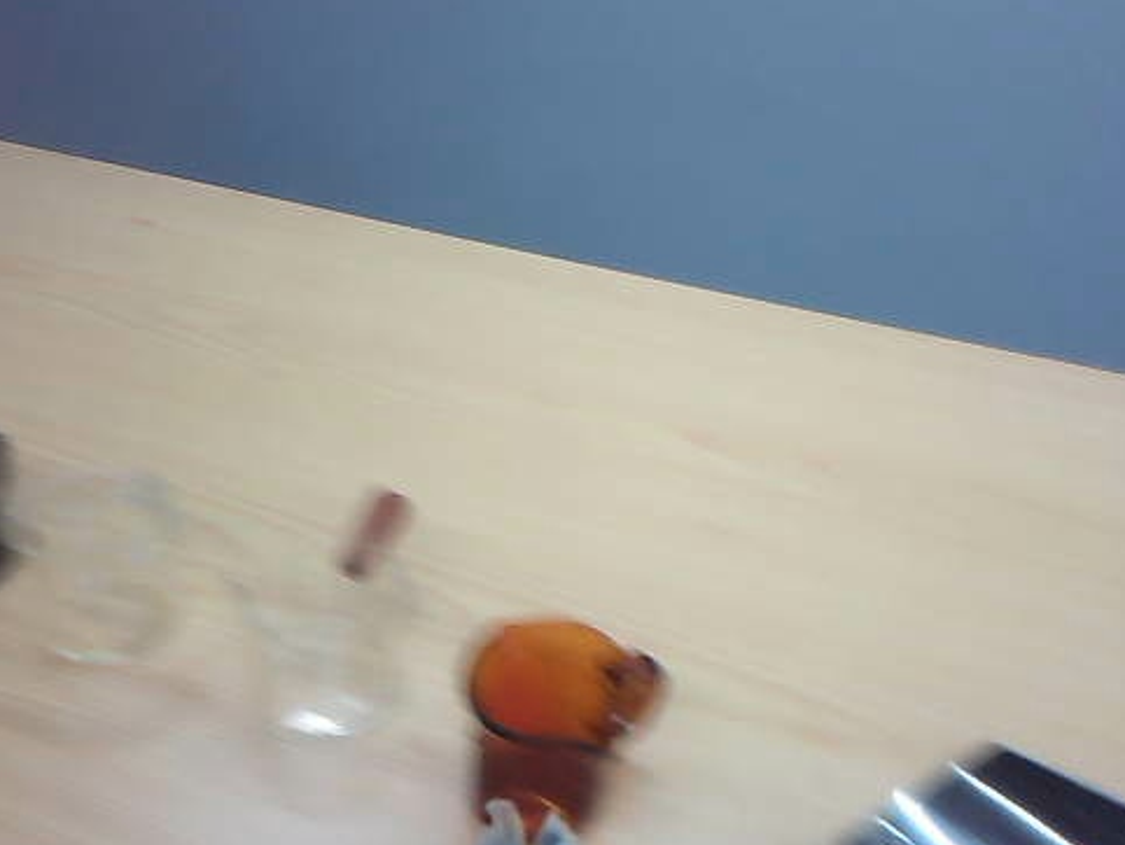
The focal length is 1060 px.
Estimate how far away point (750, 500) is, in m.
0.563
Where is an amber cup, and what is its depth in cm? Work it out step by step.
Location: (556, 687)
Endpoints: (503, 797), (592, 627)
Size in pixels = √((592 − 503)² + (797 − 627)²) = 192 px
Actual size ≈ 6.6 cm
Distance from the camera = focal length × actual size ÷ size in pixels = 1060 × 6.6 ÷ 192 = 36.4 cm
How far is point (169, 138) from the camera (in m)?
0.848
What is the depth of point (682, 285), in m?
0.775
